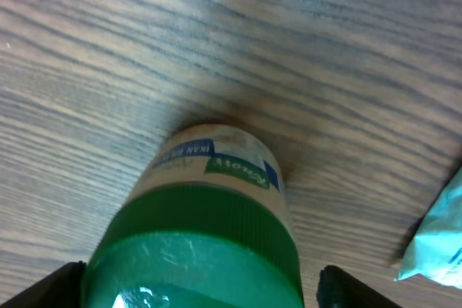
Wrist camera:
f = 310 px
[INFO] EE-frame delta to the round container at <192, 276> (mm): left: 3, then up: 13, then back: 12
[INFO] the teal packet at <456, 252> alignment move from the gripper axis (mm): right: 116, then down: 22
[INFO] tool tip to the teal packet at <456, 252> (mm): 124
